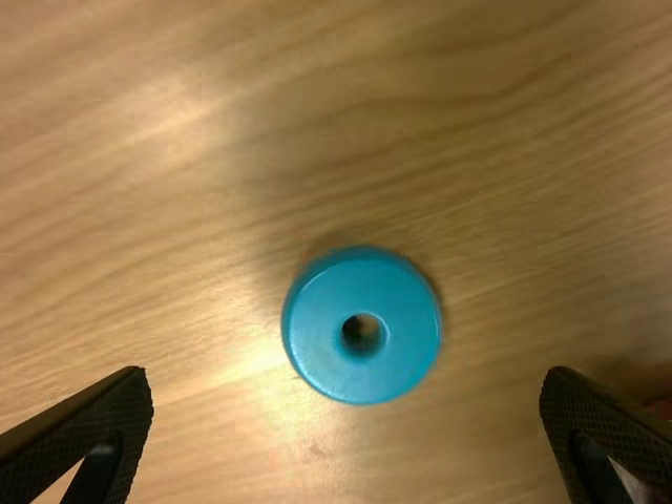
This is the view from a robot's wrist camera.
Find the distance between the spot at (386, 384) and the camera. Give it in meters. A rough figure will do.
0.16
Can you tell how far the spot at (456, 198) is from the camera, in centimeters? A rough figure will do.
16
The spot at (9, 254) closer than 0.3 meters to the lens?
Yep.
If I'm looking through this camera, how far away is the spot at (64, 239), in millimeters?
169
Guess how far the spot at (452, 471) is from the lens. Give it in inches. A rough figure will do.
7
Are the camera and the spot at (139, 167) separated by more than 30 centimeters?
Nope.
